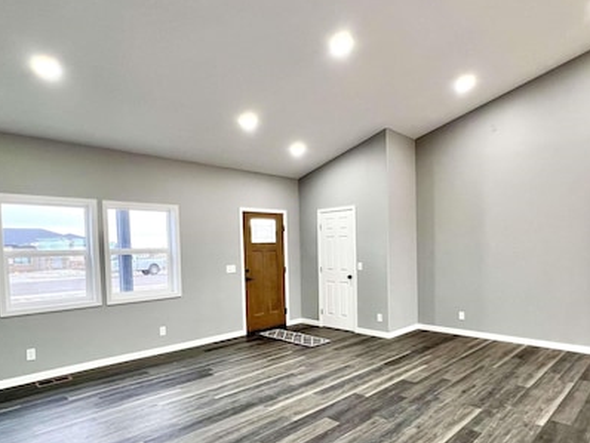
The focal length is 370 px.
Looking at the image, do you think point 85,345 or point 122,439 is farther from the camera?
point 85,345

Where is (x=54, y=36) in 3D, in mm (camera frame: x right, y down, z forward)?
(-1806, -1359, 3022)

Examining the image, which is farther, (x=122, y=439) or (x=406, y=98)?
(x=406, y=98)

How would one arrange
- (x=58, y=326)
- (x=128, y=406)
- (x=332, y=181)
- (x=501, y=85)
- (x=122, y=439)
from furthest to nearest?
(x=332, y=181), (x=501, y=85), (x=58, y=326), (x=128, y=406), (x=122, y=439)

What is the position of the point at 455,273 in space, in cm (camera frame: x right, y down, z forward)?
(247, 83, 563)

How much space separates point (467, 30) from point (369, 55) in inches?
38.6

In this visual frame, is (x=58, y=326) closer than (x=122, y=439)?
No

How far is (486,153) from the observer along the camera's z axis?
5.45 metres

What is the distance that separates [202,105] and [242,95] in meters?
0.46

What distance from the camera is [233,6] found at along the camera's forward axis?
10.2 feet

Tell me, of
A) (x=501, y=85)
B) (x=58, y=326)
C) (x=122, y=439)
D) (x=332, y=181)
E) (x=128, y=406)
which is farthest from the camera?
(x=332, y=181)

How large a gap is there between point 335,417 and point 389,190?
11.6ft

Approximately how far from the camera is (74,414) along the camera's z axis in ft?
10.3

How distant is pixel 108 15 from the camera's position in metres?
2.94

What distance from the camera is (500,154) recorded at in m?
5.32

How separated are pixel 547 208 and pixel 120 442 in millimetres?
5386

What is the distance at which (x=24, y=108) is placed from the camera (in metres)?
3.79

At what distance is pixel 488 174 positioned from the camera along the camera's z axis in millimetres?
5400

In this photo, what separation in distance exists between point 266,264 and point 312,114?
271cm

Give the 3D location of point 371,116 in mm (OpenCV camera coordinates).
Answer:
(1035, -1376, 5248)

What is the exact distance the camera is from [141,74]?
143 inches

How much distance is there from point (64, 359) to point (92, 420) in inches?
60.9
